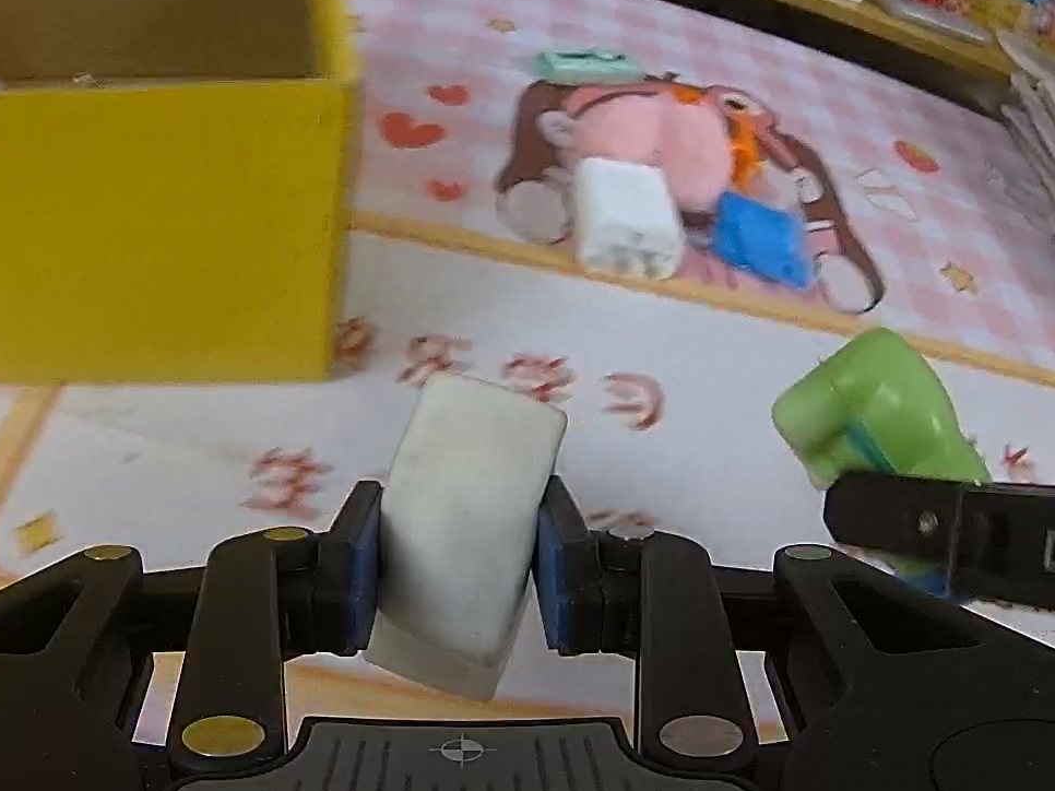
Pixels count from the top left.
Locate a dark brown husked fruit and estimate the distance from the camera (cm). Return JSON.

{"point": null, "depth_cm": null}

Where in the image do you see an open yellow box, and how far from the camera (in cm)? Return JSON.

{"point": [26, 181], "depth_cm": 20}

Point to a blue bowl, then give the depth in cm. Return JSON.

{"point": null, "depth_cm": null}

The white block at (470, 529) is how far from the camera (cm)? No need to be exact. Return JSON.

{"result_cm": 13}

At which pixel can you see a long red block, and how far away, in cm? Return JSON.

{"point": null, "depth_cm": null}

